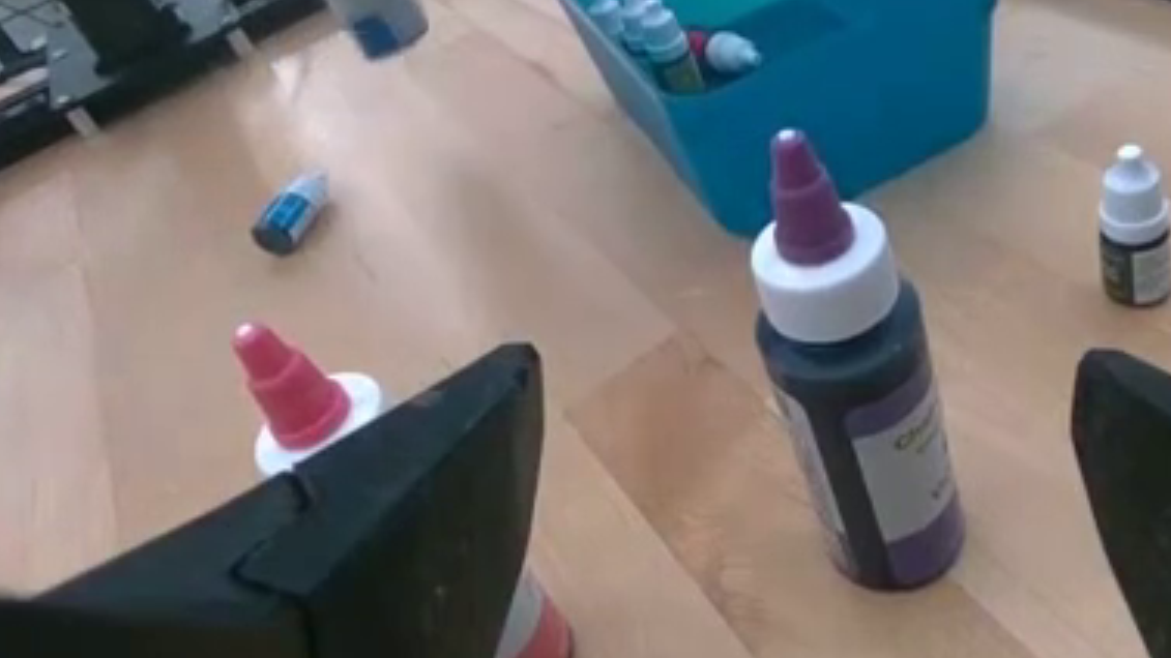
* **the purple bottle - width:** 1.3 inches.
